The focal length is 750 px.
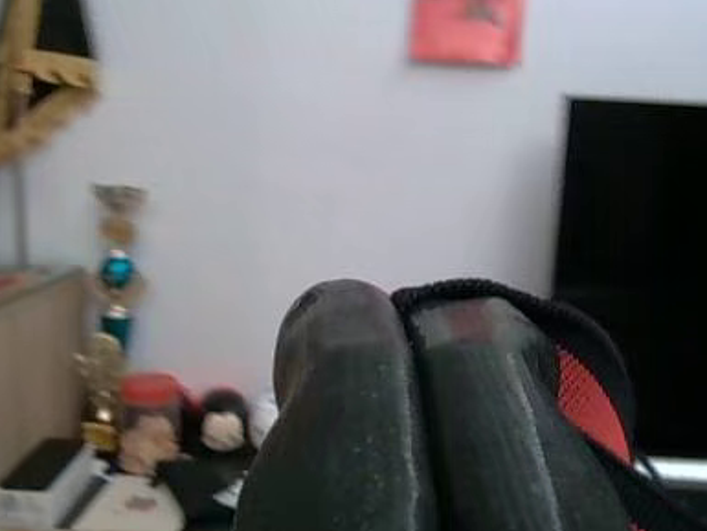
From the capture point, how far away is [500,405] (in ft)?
0.221

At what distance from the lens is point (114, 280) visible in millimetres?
1308

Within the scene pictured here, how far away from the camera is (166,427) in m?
1.227

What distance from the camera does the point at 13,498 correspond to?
102.7 centimetres

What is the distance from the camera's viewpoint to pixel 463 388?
0.229ft

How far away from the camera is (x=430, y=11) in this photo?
49.14 inches

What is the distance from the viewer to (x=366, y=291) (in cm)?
9.7

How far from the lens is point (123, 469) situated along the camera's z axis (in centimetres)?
120.7
